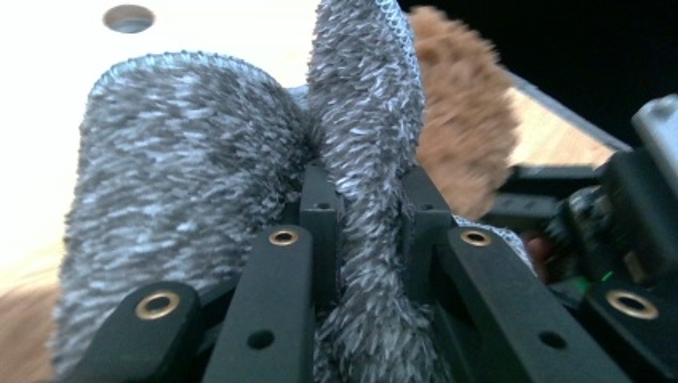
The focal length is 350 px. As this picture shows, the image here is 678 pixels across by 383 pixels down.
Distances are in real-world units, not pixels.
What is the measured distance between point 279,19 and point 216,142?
330 millimetres

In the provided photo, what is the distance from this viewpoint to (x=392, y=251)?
8.9 centimetres

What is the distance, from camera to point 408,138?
0.101m

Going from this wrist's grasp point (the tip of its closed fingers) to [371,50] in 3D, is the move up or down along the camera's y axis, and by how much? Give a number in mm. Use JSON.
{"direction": "up", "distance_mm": 37}

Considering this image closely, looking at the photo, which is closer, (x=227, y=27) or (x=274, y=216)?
(x=274, y=216)

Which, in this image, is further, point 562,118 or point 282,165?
point 562,118

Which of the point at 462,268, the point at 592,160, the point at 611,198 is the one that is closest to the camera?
the point at 462,268

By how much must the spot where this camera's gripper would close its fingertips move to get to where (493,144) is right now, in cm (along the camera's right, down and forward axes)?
(6.8, -1.8, 5.5)

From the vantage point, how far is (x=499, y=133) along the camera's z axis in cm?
16.4

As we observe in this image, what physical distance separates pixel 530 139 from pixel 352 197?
0.307m

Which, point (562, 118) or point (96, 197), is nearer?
point (96, 197)

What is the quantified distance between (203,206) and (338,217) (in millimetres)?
37

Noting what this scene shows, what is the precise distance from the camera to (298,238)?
0.077 metres

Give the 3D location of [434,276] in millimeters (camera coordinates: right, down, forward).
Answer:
(23, 20, 83)

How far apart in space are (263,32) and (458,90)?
0.881 ft

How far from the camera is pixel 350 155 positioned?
0.095m

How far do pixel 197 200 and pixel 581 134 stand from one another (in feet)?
1.263

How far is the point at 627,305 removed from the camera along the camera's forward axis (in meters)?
0.062

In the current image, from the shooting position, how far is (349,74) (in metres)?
0.102

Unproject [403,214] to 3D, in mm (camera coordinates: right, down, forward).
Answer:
(17, 6, 91)

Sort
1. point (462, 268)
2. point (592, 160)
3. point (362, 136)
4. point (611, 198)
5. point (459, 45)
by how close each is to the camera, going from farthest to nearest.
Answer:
point (592, 160)
point (459, 45)
point (611, 198)
point (362, 136)
point (462, 268)

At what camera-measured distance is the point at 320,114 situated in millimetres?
104

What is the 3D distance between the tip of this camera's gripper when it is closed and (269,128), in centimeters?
3.1

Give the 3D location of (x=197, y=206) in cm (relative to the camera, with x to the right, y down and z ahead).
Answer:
(-3.9, 0.4, 9.6)

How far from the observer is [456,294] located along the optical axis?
0.075 m

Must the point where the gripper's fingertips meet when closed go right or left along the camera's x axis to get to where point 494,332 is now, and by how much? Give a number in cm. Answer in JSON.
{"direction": "right", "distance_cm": 2.0}

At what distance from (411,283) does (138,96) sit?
88 millimetres
